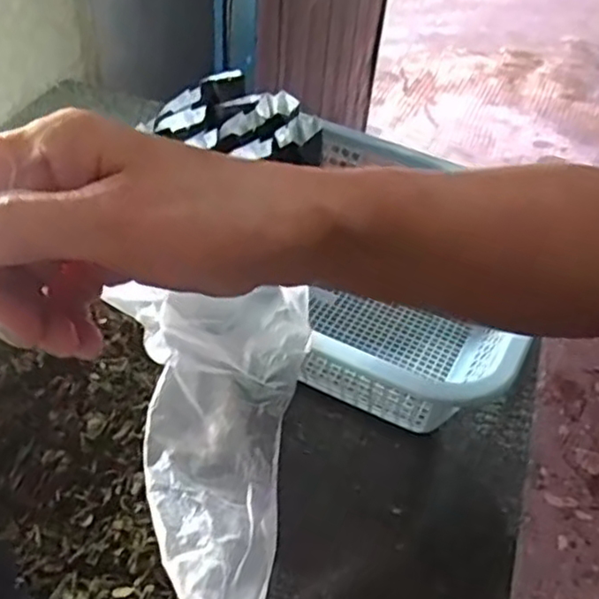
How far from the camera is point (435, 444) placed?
0.49 meters

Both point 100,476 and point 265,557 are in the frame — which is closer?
point 265,557

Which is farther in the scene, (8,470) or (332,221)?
(8,470)

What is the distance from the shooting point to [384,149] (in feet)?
2.01

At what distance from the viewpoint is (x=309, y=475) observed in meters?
0.46

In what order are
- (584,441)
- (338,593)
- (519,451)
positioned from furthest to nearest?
(584,441) > (519,451) > (338,593)

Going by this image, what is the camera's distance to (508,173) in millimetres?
308

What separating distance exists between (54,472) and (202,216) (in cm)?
17.6

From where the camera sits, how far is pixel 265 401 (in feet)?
1.11

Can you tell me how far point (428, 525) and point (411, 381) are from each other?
0.10 m

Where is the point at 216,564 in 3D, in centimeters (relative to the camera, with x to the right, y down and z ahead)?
(-3.3, 10.7, 27.2)

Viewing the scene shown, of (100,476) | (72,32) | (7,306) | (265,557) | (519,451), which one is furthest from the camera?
(72,32)

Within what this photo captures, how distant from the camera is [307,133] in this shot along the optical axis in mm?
553

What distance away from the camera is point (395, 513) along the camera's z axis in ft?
1.47

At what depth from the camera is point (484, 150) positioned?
245.5 cm

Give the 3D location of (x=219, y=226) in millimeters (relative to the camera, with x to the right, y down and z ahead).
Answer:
(-26, -23, 219)

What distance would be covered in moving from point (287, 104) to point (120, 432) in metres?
0.35

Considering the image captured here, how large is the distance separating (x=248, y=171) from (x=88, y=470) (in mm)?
179

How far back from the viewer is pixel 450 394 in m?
0.41

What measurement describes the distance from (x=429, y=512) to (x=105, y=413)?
232 millimetres

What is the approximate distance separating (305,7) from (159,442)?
0.89 metres

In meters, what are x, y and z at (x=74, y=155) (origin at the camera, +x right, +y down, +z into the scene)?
(-0.073, -0.047, 0.221)

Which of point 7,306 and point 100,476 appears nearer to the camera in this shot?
point 7,306
